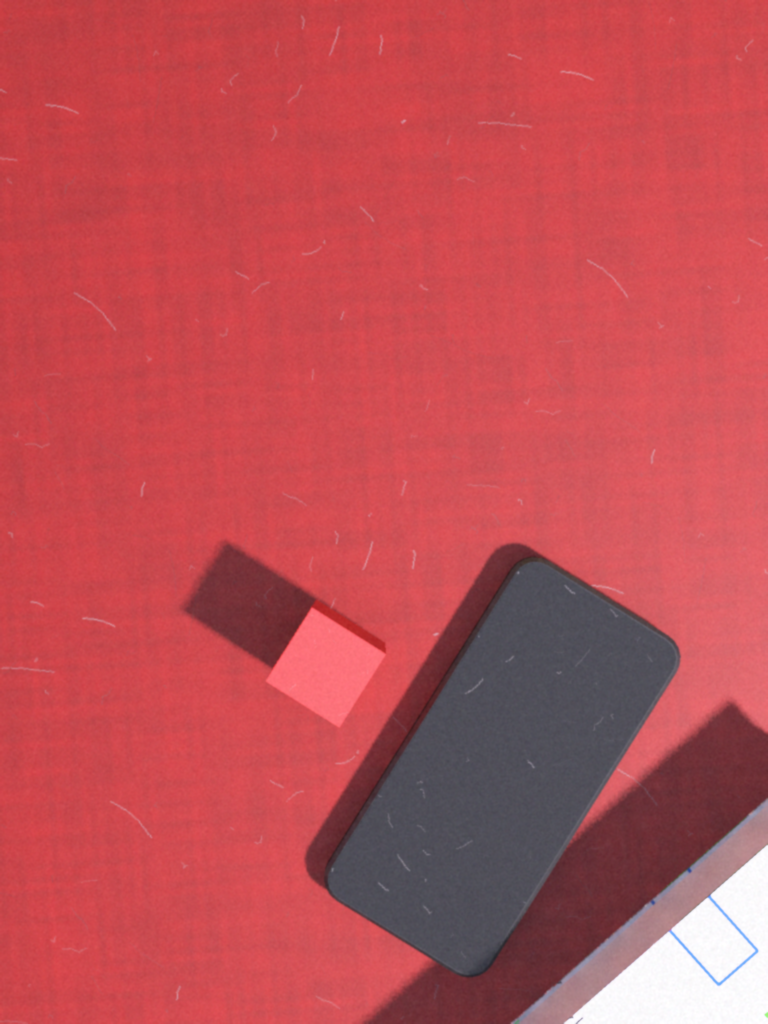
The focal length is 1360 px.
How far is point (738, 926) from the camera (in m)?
0.457
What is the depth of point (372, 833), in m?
0.480
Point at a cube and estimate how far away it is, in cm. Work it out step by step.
Pixel: (327, 663)
Edge pixels: (302, 703), (353, 623)
Apparent size = sqrt((353 - 302)^2 + (703 - 623)^2) = 95 px
Physical size: about 3.3 cm
Distance from the camera = focal length * physical size / apparent size = 1360 * 3.3 / 95 = 47.2 cm
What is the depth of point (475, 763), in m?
0.479
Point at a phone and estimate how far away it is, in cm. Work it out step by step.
Pixel: (501, 767)
Edge pixels: (395, 936), (607, 597)
Apparent size = sqrt((607 - 395)^2 + (936 - 597)^2) = 400 px
Physical size: about 14.2 cm
Distance from the camera = focal length * physical size / apparent size = 1360 * 14.2 / 400 = 48.3 cm
